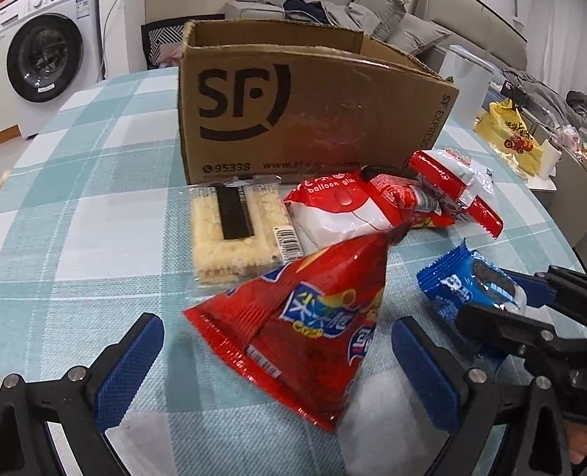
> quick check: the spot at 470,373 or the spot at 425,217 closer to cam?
Of the spot at 470,373 and the spot at 425,217, the one in front from the camera's view is the spot at 470,373.
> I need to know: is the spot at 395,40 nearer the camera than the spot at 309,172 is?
No
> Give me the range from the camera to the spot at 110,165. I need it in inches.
The picture puts the spot at 110,165 at a depth of 10.5 inches.
